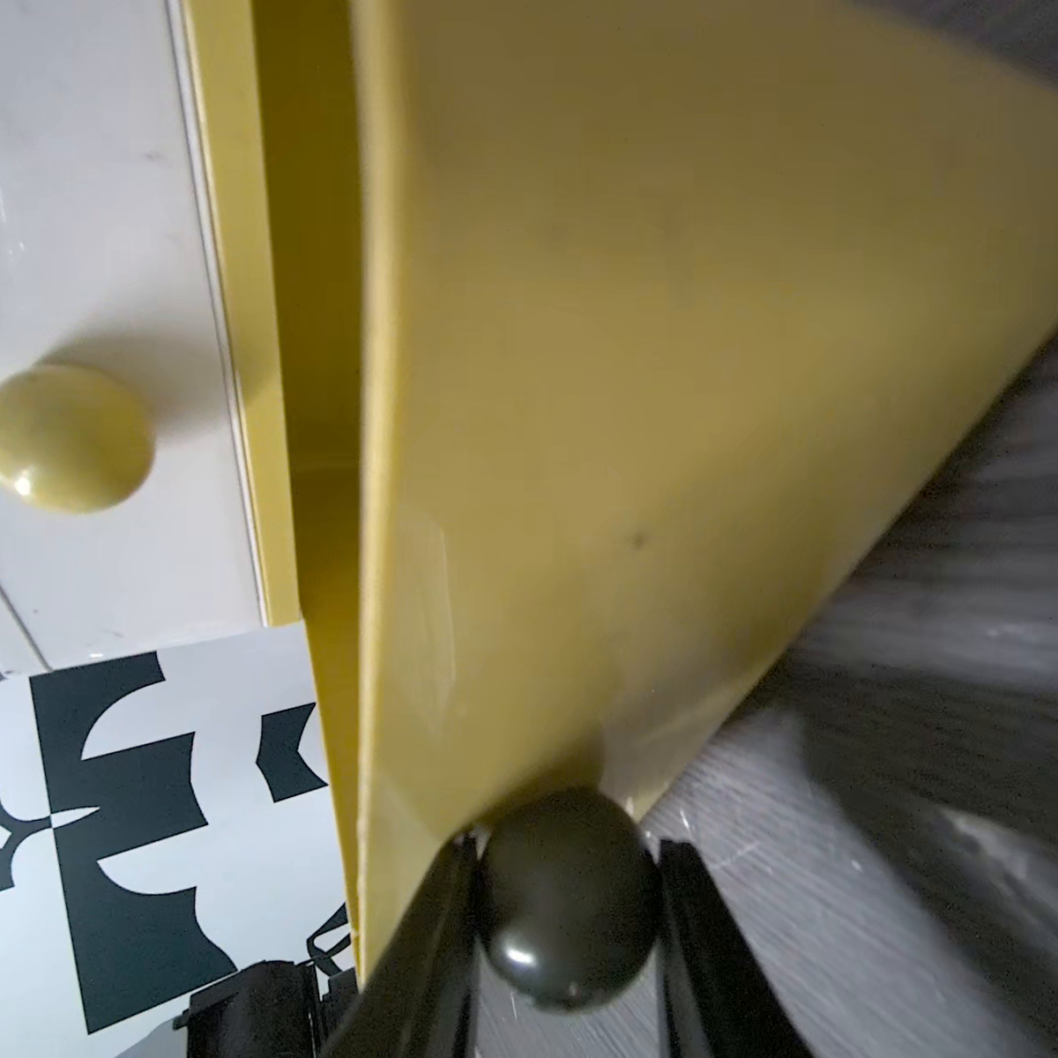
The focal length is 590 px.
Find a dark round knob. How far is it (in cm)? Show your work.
Pixel: (565, 894)
Edge pixels: (479, 930), (656, 872)
Apparent size = sqrt((656 - 479)^2 + (930 - 872)^2) = 186 px
True size: about 2.6 cm
Distance from the camera = focal length * true size / apparent size = 590 * 2.6 / 186 = 8.2 cm
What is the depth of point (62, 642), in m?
0.176
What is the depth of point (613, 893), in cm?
8.1
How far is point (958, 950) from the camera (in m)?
0.079
